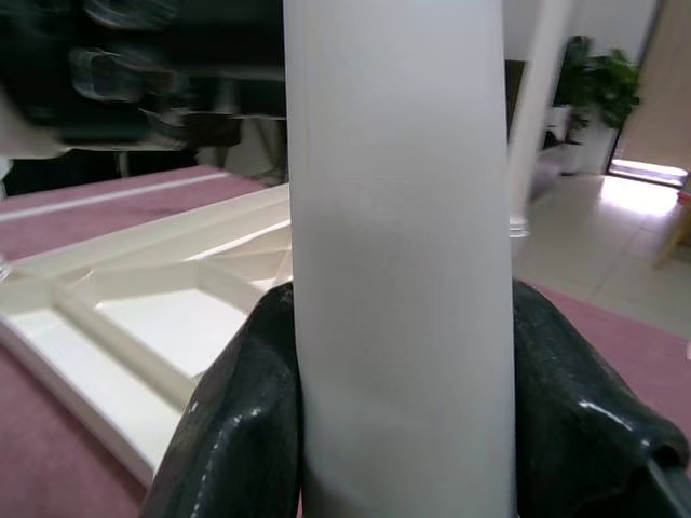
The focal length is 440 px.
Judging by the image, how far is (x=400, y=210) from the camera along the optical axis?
57 mm

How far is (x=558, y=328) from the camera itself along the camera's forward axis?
0.064 m

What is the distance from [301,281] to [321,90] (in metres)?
0.027

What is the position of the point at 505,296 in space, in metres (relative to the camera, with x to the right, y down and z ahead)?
(0.023, 0.006, 0.063)

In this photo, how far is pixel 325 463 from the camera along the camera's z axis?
0.062 m

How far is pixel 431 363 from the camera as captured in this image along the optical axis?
57 millimetres

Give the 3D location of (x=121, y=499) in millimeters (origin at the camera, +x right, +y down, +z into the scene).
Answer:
(-159, 174, 307)

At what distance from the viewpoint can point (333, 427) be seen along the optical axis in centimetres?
6.0

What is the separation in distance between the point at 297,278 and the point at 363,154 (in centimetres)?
2.0

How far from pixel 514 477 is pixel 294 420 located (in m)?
0.033

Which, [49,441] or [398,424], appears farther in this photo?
[49,441]

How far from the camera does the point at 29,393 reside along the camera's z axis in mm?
372

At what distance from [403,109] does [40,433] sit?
41.3cm

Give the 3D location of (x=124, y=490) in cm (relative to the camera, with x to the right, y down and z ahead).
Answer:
(-16.0, 17.1, 31.3)

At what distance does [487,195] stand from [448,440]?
0.034 meters

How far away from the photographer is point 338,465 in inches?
2.39

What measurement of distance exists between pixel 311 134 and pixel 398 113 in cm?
1.2

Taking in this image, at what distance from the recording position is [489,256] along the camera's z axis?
6.0cm

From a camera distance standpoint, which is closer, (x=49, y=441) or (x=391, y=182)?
(x=391, y=182)

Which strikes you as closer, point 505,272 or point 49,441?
point 505,272

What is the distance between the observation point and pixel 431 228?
5.8 centimetres
